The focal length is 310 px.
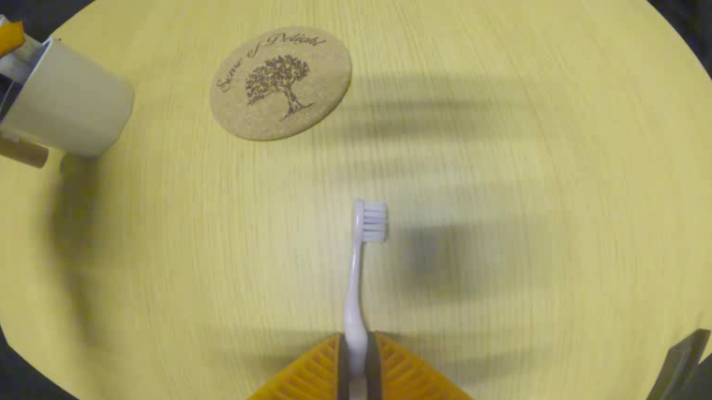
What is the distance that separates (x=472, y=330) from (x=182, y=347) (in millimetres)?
171

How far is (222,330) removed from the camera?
0.471 feet

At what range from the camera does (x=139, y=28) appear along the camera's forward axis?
203mm

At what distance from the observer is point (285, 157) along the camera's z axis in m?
0.155

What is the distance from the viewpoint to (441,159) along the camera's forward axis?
0.472 ft

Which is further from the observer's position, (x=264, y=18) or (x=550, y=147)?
(x=264, y=18)

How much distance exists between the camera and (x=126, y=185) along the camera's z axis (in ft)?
0.552

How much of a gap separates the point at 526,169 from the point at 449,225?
54mm

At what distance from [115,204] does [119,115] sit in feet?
0.252

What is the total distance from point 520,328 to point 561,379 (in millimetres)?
57

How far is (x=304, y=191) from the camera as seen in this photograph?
5.91 inches

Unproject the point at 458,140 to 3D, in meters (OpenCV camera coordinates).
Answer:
(0.052, -0.035, 0.145)

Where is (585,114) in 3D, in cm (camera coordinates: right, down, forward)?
(13.9, -6.0, 13.7)

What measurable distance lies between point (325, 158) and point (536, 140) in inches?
4.48

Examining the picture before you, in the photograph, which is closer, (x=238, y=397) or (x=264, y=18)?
(x=238, y=397)

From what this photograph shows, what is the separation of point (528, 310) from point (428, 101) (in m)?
0.134

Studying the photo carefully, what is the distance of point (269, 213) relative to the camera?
15.1cm

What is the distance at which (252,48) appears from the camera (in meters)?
0.169

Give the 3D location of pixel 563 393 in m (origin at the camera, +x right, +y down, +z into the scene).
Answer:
(0.125, 0.131, 0.111)

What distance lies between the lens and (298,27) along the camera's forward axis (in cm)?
16.8
